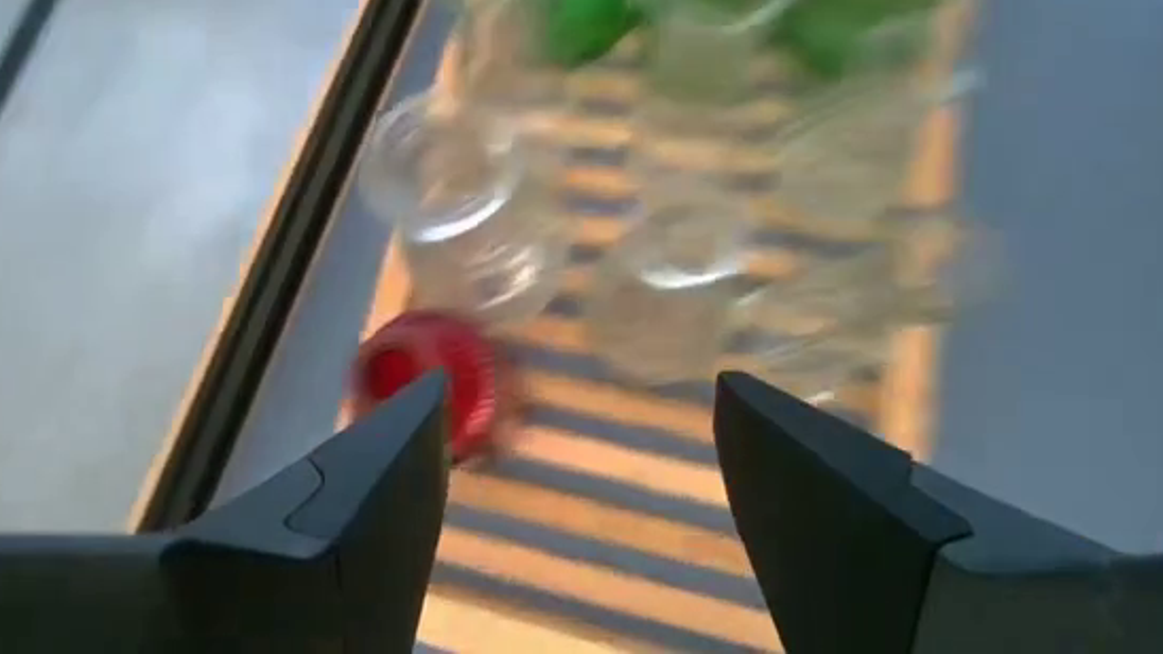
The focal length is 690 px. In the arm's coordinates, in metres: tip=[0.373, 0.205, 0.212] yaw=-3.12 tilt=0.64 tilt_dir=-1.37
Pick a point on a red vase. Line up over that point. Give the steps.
Red vase: at (463, 366)
Going straight down, the gripper lands at: (605, 450)
Gap right in the picture ≈ -0.057 m
Gap up in the picture ≈ 0.034 m
Picture right, in the arm's axes = (cos(yaw), sin(yaw)) = (cos(-3.12), sin(-3.12)) = (-1.000, -0.022)
Picture up, in the arm's axes = (-sin(yaw), cos(yaw)) = (0.022, -1.000)
Move = gap right · picture right + gap up · picture up = -0.057 · (-1.000, -0.022) + 0.034 · (0.022, -1.000) = (0.058, -0.033) m
Goal = tip + move = (0.373, 0.205) + (0.058, -0.033) = (0.431, 0.172) m
Length of the move = √(0.058² + (-0.033)²) = 0.067 m
Lined up before moving (within 0.02 m)? 0.067 ≥ 0.02, so no
